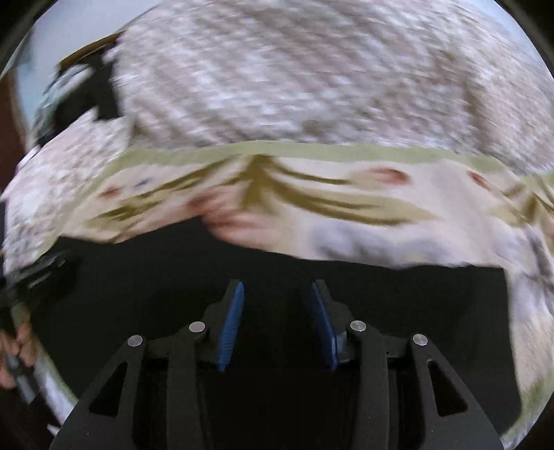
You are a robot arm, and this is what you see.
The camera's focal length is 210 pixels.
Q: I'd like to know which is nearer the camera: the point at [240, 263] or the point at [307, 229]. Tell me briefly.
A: The point at [240, 263], I think.
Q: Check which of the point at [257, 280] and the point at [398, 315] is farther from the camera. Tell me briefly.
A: It would be the point at [257, 280].
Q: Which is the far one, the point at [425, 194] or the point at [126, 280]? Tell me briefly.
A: It would be the point at [425, 194].
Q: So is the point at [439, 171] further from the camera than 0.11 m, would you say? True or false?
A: True.
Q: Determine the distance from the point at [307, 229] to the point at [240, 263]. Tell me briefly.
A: 0.081 m or so.
